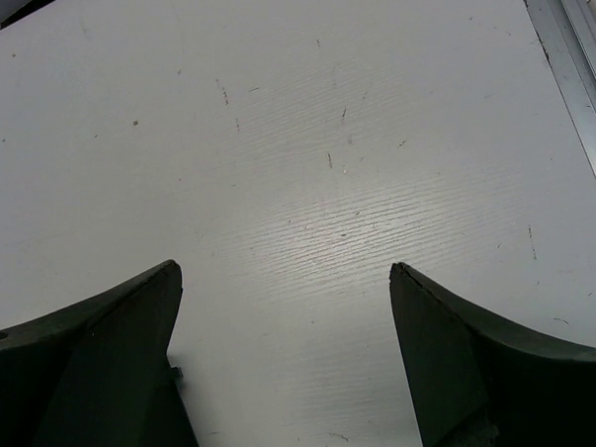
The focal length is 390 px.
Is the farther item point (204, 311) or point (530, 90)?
point (204, 311)

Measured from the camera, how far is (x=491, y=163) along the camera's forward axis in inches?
11.87

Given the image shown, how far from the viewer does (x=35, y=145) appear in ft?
1.555

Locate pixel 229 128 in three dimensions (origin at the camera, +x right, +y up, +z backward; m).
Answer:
(-0.068, 0.095, -0.386)

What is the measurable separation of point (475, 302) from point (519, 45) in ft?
0.685

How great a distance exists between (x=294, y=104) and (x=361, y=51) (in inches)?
3.03

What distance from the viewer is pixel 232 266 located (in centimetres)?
36.0

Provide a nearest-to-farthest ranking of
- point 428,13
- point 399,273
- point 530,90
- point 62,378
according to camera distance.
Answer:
1. point 62,378
2. point 399,273
3. point 530,90
4. point 428,13

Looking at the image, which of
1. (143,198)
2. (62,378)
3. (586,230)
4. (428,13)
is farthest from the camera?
(143,198)

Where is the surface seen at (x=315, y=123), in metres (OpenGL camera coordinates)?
(0.016, 0.092, -0.356)

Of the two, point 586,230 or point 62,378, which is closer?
point 62,378

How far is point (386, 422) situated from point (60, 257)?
37.9 cm

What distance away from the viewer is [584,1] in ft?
1.023

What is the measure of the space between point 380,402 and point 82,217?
0.362 metres

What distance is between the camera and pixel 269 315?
340 mm

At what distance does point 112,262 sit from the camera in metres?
0.406

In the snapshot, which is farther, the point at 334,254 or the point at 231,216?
the point at 231,216

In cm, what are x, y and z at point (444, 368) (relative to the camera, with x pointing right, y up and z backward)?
(3.6, -3.5, -9.4)

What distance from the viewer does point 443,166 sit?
31.3cm

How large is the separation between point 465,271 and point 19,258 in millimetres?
482

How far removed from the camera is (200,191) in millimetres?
385

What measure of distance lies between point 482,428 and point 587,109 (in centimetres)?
31.0

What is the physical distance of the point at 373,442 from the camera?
296mm
